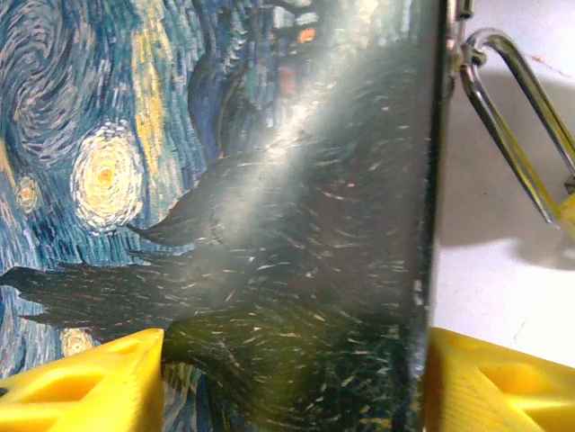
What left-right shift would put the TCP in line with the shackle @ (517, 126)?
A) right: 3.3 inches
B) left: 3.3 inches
A)
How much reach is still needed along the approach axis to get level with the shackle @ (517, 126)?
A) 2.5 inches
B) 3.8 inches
A)
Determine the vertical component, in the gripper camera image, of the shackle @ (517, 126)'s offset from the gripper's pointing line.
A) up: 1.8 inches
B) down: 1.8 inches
A)
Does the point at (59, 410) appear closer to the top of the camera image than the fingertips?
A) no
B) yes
A)
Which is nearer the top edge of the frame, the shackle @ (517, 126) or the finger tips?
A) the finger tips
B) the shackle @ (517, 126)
B)
